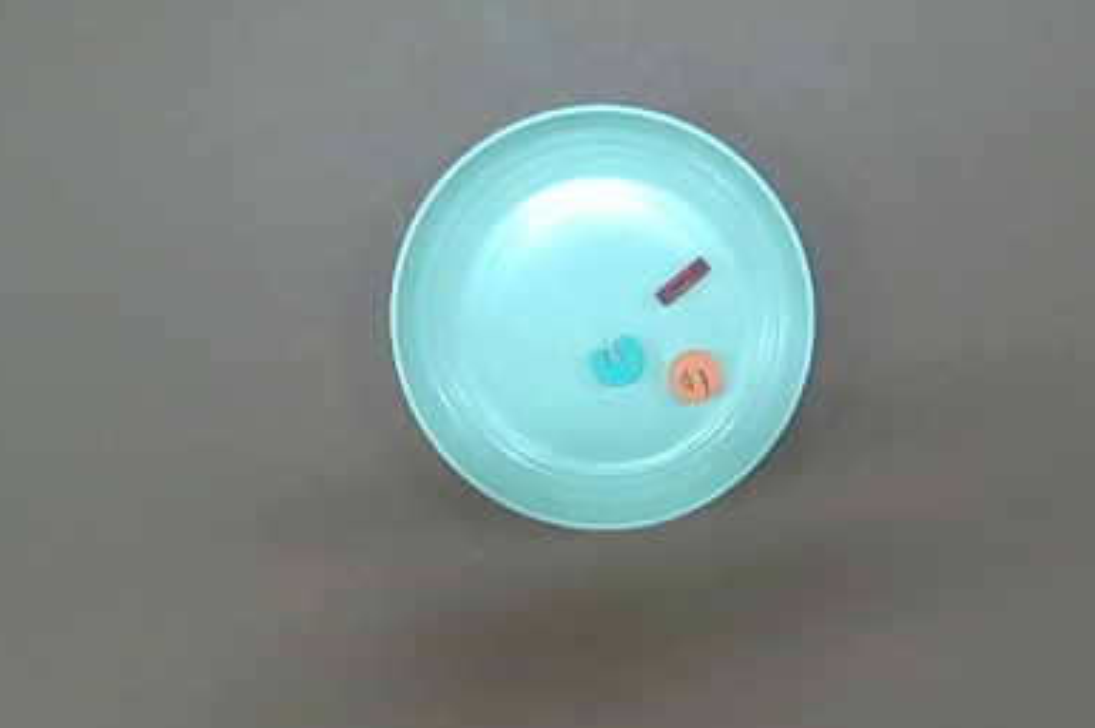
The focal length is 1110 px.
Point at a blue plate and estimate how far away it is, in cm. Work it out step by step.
Position in the image: (593, 402)
Edge pixels: (391, 317), (812, 317)
Span in the image = 812 - 391 = 421 px
True span ≈ 19.7 cm
Depth = focal length × true span / span in the image = 1110 × 19.7 / 421 = 51.9 cm
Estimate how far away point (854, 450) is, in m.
0.556
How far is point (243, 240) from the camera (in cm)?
52.8
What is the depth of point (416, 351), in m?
0.524
